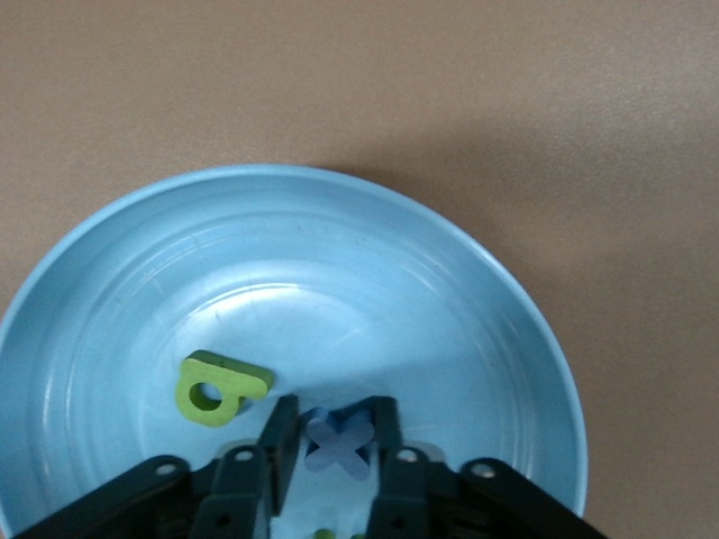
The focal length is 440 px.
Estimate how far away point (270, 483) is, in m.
0.118
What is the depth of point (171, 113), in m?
0.150
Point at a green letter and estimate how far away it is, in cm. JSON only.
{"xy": [216, 386], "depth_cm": 15.5}
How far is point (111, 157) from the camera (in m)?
0.154
